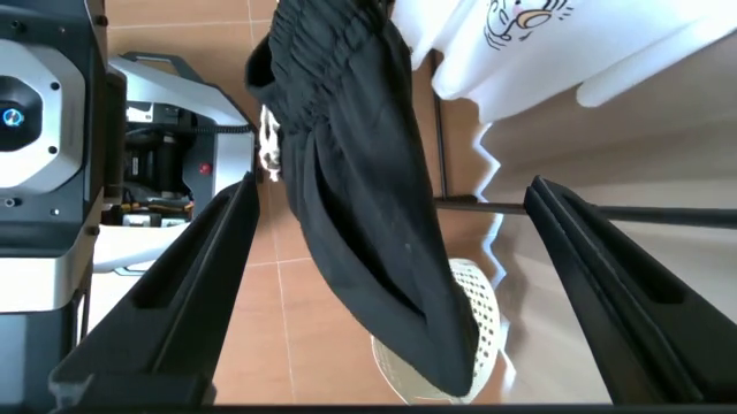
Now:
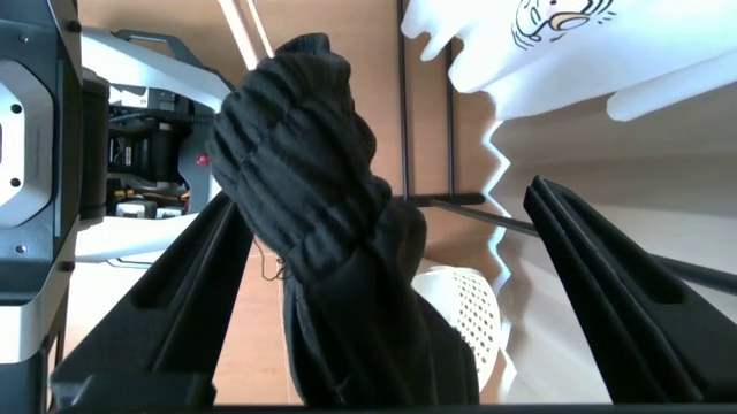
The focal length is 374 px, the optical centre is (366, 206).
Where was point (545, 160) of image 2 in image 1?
[531, 158]
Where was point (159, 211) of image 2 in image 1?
[164, 220]
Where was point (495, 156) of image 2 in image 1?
[486, 159]
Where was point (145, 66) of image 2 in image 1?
[150, 83]
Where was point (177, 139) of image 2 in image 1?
[180, 152]
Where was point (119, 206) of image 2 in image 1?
[125, 217]
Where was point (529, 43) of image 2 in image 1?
[501, 43]
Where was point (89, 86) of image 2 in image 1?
[112, 79]
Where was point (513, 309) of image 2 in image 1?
[510, 306]
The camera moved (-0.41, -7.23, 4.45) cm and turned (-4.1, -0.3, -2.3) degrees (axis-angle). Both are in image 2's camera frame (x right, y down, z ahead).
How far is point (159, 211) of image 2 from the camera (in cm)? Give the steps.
In image 1: (164, 220)
Lens distortion: small
Corrected for the turn = (164, 220) rotated by (4.1, 0.3, 2.3) degrees = (167, 185)
Parallax in y = 185 - 211 = -26 px
Pixels from centre = 185 - 206 = -21 px
Depth = (focal length × move down - pixels from centre × move ahead) / parallax = (374 × (-7.23) - (-21) × 4.45) / (-26) = (-2704.02 - (-93.45)) / (-26) = -2610.57 / (-26) = 100.4 cm
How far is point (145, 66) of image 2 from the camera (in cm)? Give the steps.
In image 1: (150, 83)
Lens distortion: small
Corrected for the turn = (150, 83) rotated by (4.1, 0.3, 2.3) degrees = (152, 44)
Parallax in y = 44 - 66 = -22 px
Pixels from centre = 44 - 206 = -162 px
Depth = (focal length × move down - pixels from centre × move ahead) / parallax = (374 × (-7.23) - (-162) × 4.45) / (-22) = (-2704.02 - (-720.9)) / (-22) = -1983.12 / (-22) = 90.1 cm
